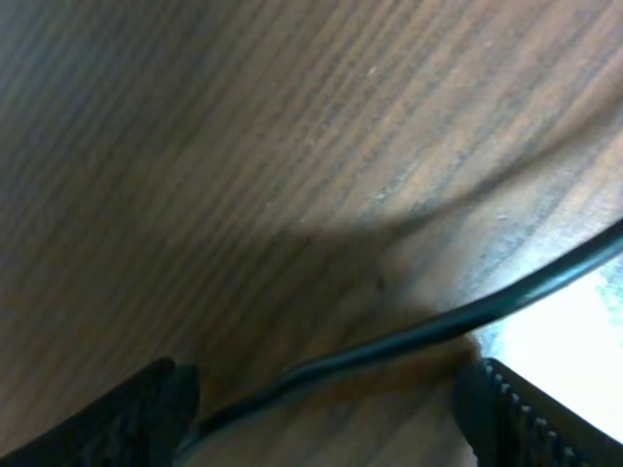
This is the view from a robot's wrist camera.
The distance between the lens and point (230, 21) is 10.0 cm.
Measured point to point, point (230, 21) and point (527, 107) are 7.1 cm apart.
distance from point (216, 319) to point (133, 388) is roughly 3.1 cm
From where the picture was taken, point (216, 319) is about 10.3 cm away.
